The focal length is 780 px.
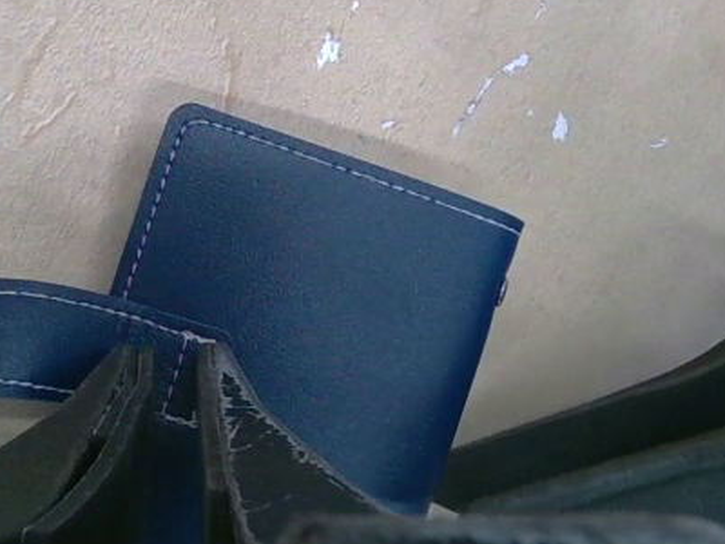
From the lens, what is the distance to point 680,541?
0.118 feet

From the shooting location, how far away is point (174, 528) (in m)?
0.148

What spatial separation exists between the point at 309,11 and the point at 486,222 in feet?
0.198

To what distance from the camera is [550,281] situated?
8.63 inches

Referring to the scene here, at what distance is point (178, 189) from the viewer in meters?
0.149

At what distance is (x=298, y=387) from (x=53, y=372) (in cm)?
4.8

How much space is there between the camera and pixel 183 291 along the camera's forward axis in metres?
0.151

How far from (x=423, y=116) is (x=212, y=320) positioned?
0.246ft

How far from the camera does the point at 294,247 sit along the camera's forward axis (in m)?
0.156

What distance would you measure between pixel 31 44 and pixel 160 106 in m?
0.029

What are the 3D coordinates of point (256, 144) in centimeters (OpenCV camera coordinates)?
(-2.1, -2.5, 15.3)

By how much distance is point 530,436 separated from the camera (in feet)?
0.664

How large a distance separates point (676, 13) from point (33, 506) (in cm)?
22.2

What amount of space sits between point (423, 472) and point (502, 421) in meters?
0.055

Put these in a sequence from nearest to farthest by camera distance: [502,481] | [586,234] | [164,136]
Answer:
[164,136] < [502,481] < [586,234]

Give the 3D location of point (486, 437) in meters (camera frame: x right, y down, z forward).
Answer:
(0.029, 0.041, 0.205)

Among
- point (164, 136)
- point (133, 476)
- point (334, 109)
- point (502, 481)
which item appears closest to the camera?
point (133, 476)

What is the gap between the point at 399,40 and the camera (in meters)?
0.186

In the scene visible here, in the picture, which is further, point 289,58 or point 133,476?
point 289,58

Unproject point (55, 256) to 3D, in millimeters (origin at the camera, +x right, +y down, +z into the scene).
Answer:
(-61, -3, 148)

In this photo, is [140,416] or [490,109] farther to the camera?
[490,109]

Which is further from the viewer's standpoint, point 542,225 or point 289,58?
point 542,225

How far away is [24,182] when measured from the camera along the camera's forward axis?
143 mm
